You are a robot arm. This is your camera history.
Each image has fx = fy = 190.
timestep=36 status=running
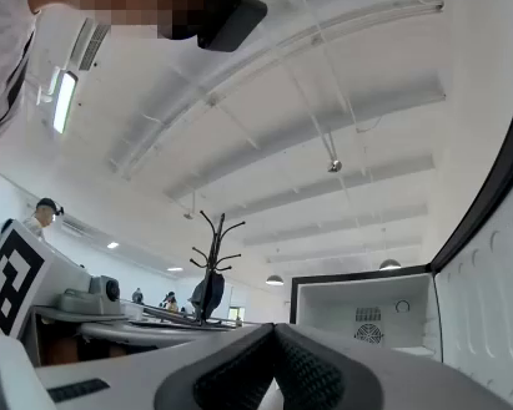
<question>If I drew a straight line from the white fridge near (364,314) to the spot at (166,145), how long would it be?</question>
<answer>approx. 3.34 m</answer>
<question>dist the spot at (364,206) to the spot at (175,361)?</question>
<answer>approx. 4.26 m</answer>
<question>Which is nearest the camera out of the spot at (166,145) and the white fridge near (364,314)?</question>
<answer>the white fridge near (364,314)</answer>
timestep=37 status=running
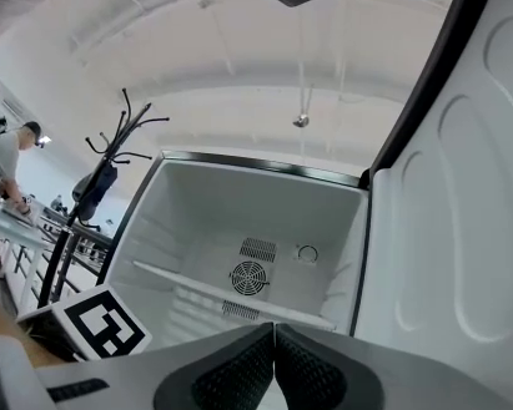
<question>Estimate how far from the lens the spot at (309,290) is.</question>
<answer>approx. 0.39 m</answer>
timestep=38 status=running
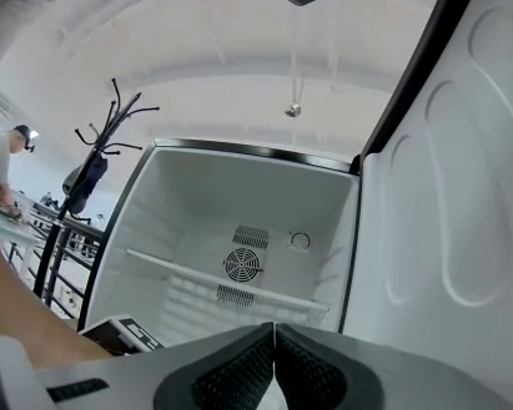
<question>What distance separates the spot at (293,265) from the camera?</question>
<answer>approx. 0.42 m</answer>
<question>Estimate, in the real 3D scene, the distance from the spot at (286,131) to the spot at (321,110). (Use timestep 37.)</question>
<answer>approx. 0.67 m</answer>
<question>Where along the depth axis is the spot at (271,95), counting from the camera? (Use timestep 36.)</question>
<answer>approx. 2.39 m</answer>
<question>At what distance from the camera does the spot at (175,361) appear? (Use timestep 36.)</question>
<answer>approx. 0.05 m</answer>
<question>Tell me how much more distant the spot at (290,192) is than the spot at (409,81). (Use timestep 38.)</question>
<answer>approx. 0.25 m</answer>
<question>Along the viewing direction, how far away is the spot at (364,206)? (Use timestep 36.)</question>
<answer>approx. 3.63 m</answer>
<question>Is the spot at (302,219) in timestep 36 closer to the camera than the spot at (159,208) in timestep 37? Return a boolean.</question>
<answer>false</answer>
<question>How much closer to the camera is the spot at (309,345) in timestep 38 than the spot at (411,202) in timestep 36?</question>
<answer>3.21 m</answer>
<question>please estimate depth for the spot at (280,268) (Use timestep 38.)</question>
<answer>approx. 0.42 m</answer>
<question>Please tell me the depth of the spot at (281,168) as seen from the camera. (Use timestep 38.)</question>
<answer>approx. 0.34 m</answer>
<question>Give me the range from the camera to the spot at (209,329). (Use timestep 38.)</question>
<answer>approx. 0.37 m</answer>
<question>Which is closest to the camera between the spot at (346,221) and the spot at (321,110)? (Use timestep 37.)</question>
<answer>the spot at (346,221)</answer>
